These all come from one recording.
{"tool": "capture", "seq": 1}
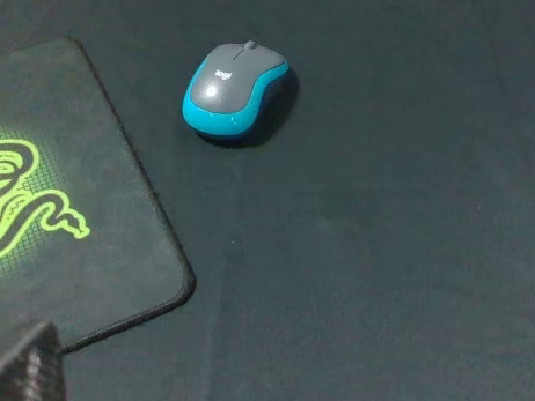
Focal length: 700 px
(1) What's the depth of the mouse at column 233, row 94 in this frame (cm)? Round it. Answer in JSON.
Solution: {"result_cm": 48}
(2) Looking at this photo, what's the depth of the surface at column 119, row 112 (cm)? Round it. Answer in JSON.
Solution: {"result_cm": 53}
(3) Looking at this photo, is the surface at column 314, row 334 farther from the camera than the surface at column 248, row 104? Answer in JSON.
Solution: {"result": false}
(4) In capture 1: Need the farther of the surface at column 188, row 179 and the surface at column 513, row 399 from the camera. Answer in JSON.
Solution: {"result": "surface at column 188, row 179"}
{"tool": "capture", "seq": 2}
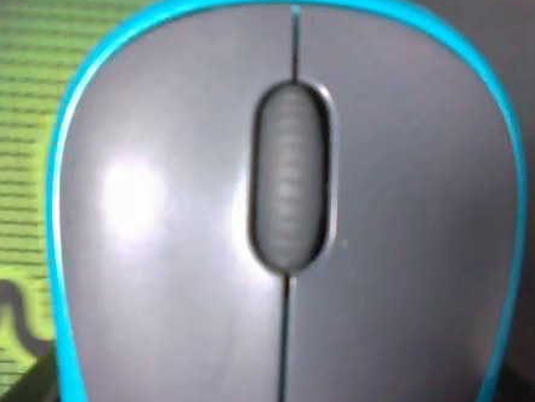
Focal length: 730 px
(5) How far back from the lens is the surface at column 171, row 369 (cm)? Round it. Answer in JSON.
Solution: {"result_cm": 10}
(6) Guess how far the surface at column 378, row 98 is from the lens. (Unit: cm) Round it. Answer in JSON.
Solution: {"result_cm": 10}
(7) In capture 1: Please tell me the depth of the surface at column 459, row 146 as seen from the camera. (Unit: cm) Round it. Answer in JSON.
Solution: {"result_cm": 49}
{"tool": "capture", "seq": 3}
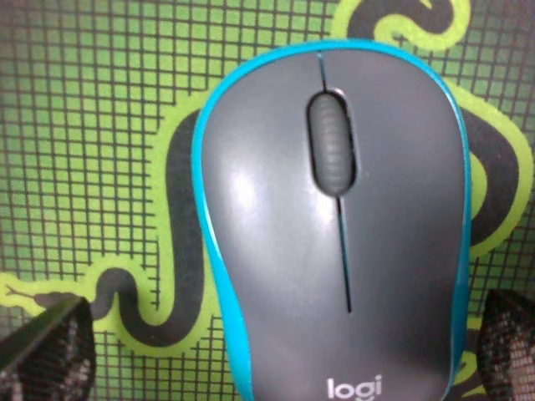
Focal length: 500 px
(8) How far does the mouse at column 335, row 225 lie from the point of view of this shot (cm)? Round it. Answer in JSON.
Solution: {"result_cm": 10}
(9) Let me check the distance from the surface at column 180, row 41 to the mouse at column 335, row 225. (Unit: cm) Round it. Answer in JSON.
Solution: {"result_cm": 6}
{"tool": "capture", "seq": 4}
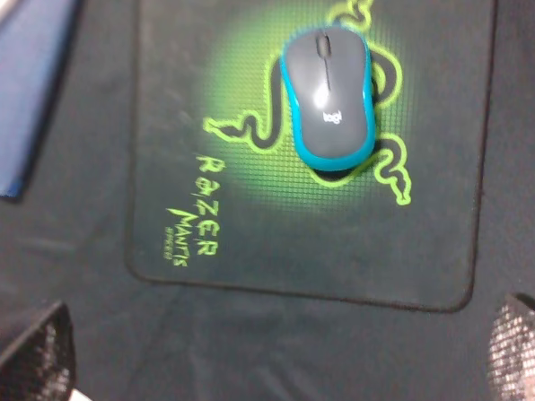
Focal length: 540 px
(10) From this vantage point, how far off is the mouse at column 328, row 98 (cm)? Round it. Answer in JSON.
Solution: {"result_cm": 35}
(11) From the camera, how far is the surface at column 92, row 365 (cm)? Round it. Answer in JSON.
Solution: {"result_cm": 41}
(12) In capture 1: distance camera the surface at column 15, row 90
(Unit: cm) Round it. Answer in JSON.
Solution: {"result_cm": 55}
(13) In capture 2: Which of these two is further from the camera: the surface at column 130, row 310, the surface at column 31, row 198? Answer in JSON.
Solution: {"result": "surface at column 31, row 198"}
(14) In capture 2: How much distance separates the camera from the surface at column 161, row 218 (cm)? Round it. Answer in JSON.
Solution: {"result_cm": 9}
